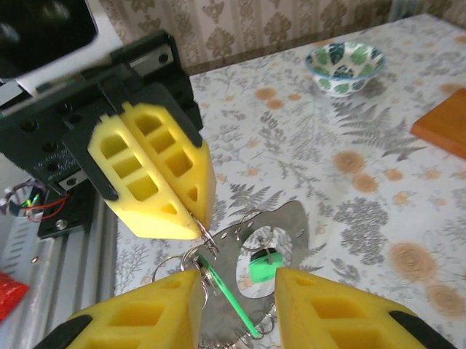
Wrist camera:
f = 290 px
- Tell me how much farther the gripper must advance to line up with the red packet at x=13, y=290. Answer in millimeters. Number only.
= 163
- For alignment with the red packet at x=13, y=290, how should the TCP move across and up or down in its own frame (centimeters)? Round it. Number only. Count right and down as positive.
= [-25, 18]
